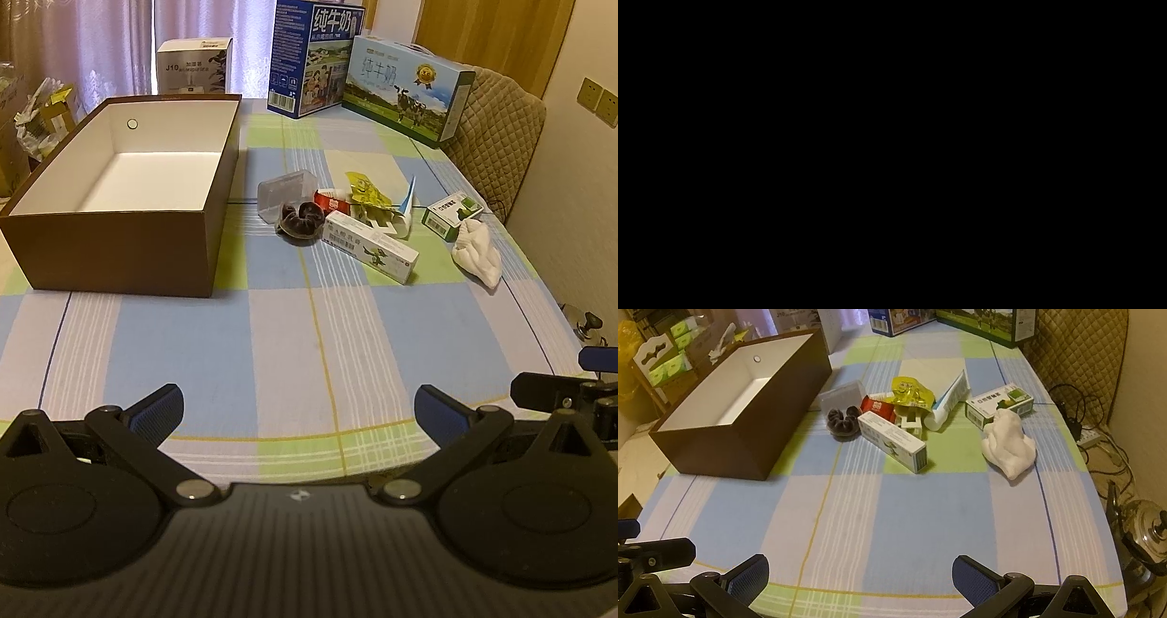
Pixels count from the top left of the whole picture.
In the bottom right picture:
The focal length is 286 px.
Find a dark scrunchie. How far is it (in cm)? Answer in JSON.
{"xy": [842, 421], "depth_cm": 44.7}
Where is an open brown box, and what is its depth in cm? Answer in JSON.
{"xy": [754, 431], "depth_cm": 39.4}
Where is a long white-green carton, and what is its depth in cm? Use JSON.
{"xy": [894, 440], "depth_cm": 38.1}
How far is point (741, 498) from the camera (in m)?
0.421
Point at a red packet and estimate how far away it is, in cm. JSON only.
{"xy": [878, 406], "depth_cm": 46.6}
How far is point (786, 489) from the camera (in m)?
0.416
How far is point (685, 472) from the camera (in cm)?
49.6
